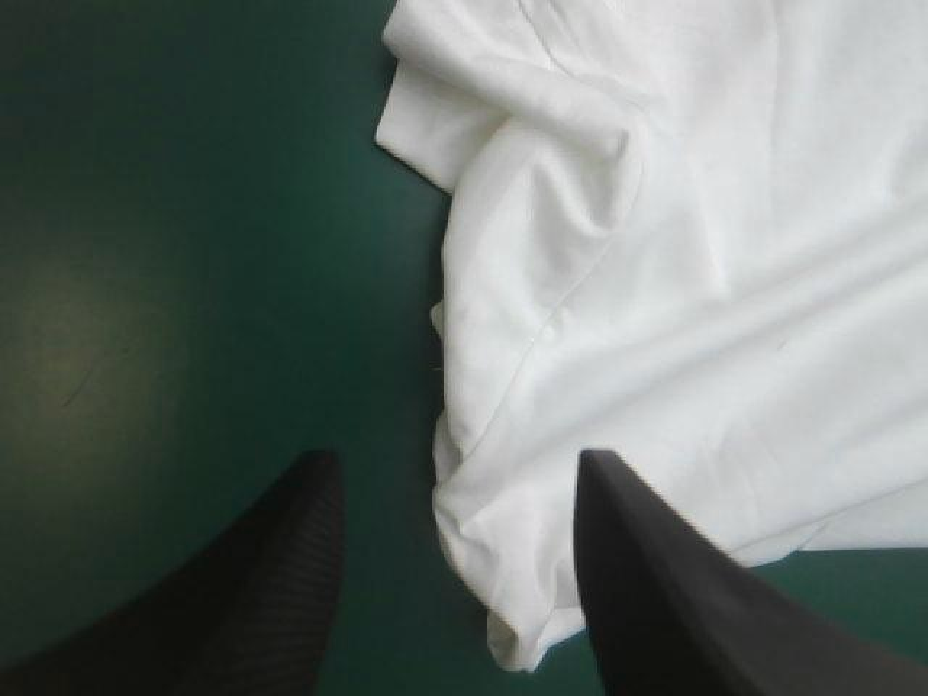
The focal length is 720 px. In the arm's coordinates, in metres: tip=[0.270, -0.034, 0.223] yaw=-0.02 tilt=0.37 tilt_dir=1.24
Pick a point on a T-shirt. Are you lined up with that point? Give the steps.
T-shirt: at (651, 292)
Going straight down, the gripper lands at: (417, 394)
Error right in the picture ~ 0.082 m
Error up in the picture ~ 0.035 m
Picture right, in the arm's axes = (cos(yaw), sin(yaw)) = (cos(-0.02), sin(-0.02)) = (1.000, -0.020)
Picture up, in the arm's axes = (-sin(yaw), cos(yaw)) = (0.020, 1.000)
Move = error right * picture right + error up * picture up = 0.082 * (1.000, -0.020) + 0.035 * (0.020, 1.000) = (0.083, 0.033) m
New position = tip + move = (0.270, -0.034) + (0.083, 0.033) = (0.353, -0.001) m
Distance to move = sqrt(0.083**2 + 0.033**2) = 0.089 m
Lined up (within 0.02 m)? 0.089 >= 0.02, so no
